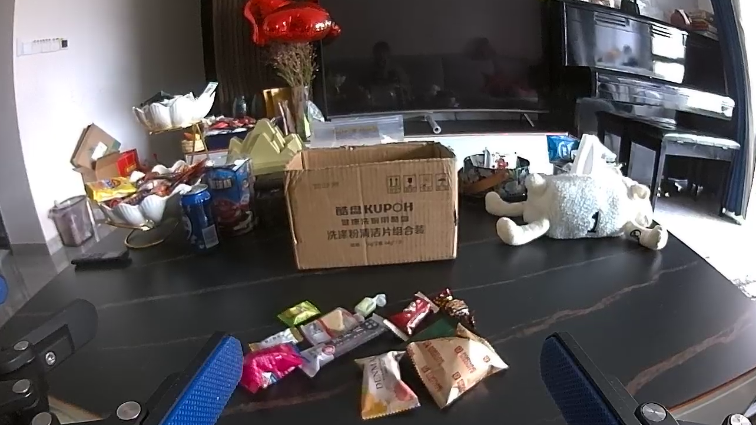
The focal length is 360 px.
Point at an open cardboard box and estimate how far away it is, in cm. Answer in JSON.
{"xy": [374, 206], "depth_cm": 48.3}
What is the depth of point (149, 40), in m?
2.443
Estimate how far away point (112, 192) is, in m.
0.582
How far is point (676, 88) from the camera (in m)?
1.371
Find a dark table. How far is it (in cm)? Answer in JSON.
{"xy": [622, 321], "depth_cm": 36.9}
